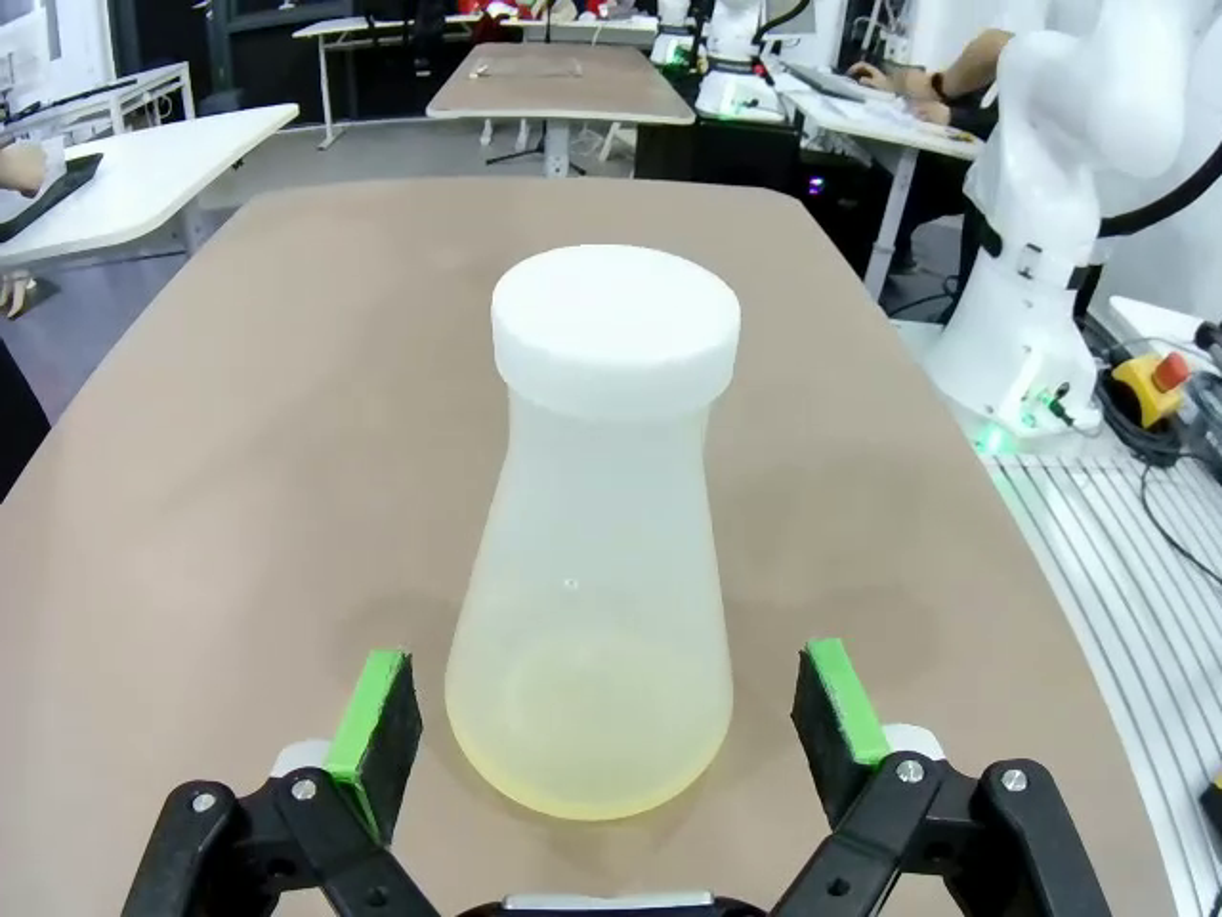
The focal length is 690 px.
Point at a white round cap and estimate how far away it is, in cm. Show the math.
Pixel: (613, 333)
Edges: (493, 332), (737, 332)
Apparent size = 737 - 493 = 244 px
Real size: about 4.8 cm
Distance = focal length * real size / apparent size = 690 * 4.8 / 244 = 13.6 cm
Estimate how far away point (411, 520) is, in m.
0.318
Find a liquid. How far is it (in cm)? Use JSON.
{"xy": [583, 725], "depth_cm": 18.3}
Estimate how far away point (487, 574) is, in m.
0.175
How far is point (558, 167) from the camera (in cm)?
145.7
